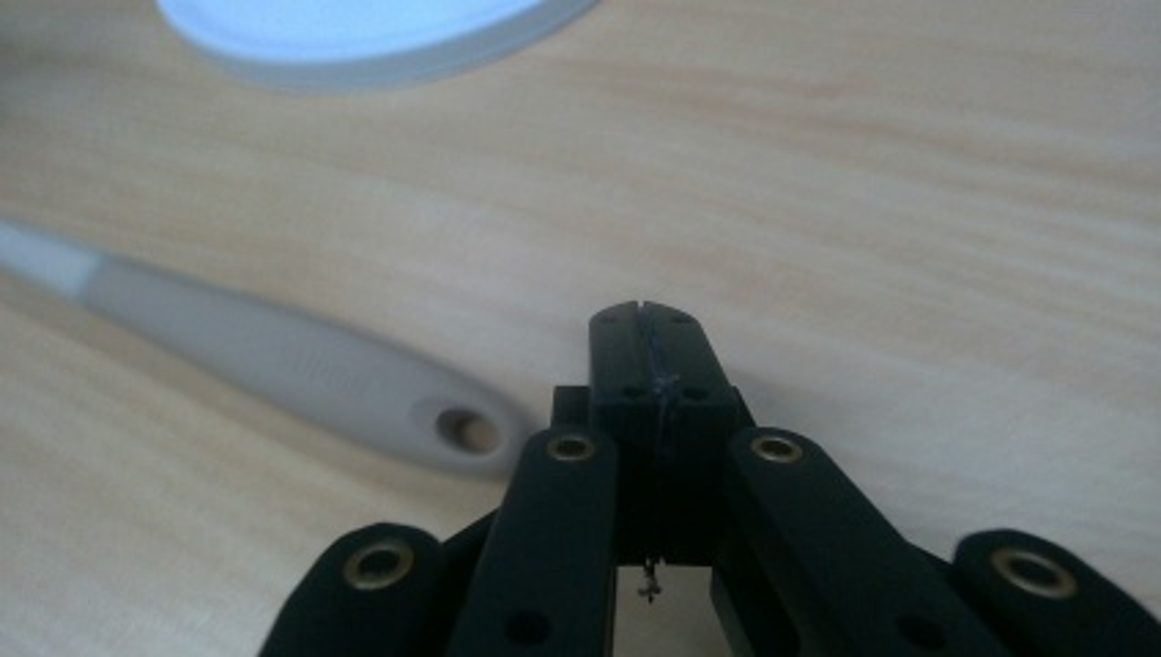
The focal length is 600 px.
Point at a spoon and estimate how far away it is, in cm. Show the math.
Position in the image: (294, 362)
Edges: (241, 385), (273, 303)
Span in pixels = √((273 − 241)² + (385 − 303)²) = 88 px
Real span ≈ 2.4 cm
Distance from the camera = focal length × real span / span in pixels = 600 × 2.4 / 88 = 16.4 cm
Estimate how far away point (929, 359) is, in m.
0.131
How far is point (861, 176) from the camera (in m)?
0.161
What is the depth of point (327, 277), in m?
0.163
